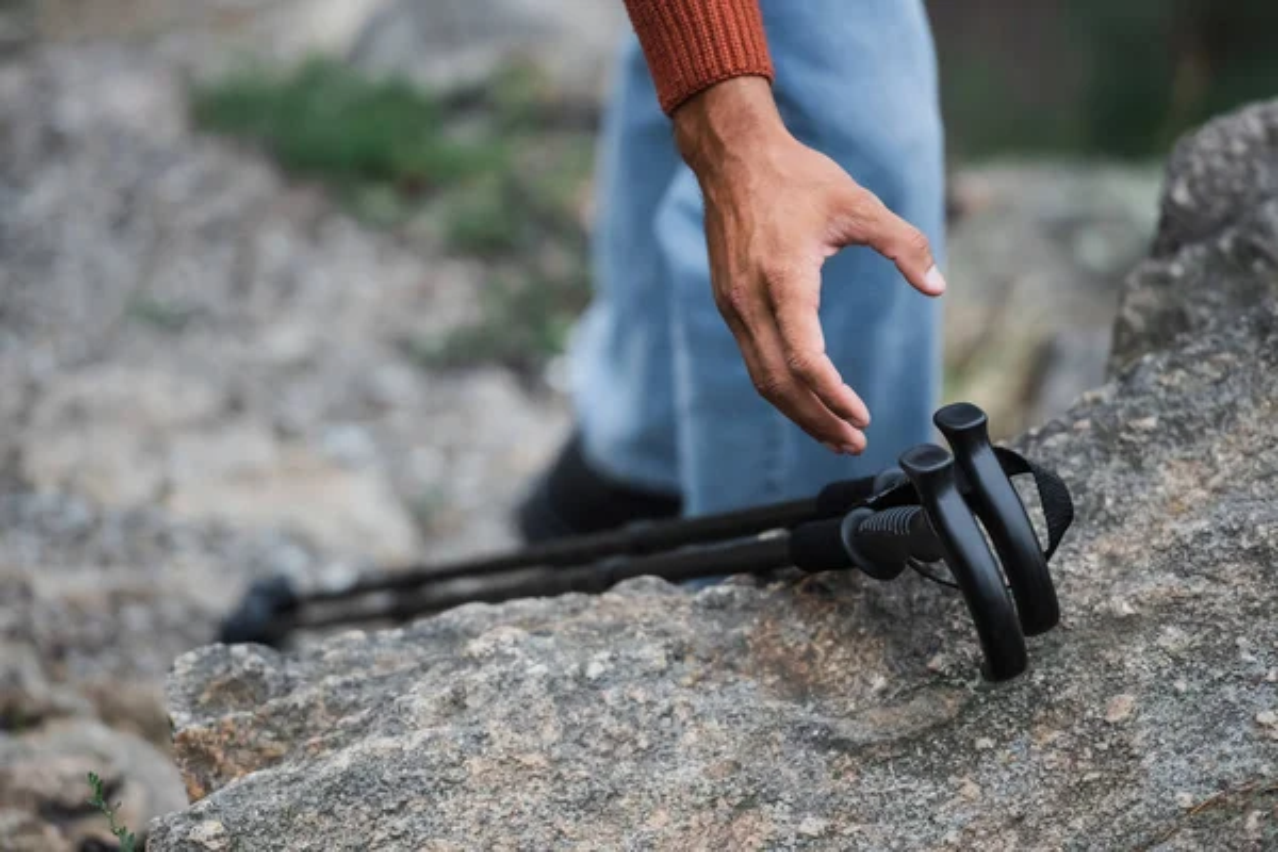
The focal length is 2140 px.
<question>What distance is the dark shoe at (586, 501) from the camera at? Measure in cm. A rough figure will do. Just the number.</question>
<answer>176</answer>
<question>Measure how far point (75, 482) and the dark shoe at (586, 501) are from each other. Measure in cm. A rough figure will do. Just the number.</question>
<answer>53</answer>
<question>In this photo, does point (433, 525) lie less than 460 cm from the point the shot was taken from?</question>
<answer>Yes</answer>
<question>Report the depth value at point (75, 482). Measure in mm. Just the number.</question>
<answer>1976</answer>
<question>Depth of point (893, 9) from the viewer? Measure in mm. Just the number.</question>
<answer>1373</answer>
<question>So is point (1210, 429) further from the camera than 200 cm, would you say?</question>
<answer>No</answer>
